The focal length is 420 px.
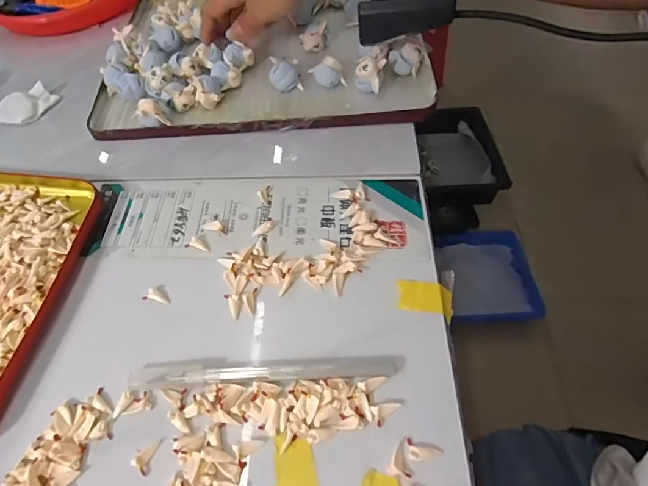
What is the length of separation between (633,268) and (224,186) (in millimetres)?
1133

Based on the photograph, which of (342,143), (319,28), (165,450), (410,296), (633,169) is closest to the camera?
(165,450)

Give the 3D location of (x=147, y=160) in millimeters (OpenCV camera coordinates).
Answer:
(-148, -70, 335)

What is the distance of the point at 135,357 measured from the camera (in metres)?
0.24

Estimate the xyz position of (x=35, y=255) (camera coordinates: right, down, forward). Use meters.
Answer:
(-0.201, 0.008, 0.272)

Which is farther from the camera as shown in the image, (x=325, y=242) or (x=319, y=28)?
(x=319, y=28)

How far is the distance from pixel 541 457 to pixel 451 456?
24.1 cm

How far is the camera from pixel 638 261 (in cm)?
109.7

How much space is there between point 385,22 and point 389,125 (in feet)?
0.25

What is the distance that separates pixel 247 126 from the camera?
1.124 ft

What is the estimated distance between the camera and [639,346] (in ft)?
3.35

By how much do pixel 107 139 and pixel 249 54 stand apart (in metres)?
0.15

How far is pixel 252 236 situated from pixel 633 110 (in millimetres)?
1362

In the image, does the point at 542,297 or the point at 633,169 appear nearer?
the point at 542,297

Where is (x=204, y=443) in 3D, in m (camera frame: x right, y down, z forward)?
(-0.064, 0.107, 0.219)

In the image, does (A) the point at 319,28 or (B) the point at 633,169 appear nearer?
(A) the point at 319,28

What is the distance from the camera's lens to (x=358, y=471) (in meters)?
0.21

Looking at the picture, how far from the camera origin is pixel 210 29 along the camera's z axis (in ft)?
1.23

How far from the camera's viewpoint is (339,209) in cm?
30.4

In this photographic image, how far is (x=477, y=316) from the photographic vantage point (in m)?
1.03

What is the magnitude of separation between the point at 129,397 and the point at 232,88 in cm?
27.0

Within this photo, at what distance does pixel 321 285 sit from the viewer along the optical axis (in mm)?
269

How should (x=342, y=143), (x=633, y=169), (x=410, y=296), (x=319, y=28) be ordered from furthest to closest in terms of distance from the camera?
1. (x=633, y=169)
2. (x=319, y=28)
3. (x=342, y=143)
4. (x=410, y=296)
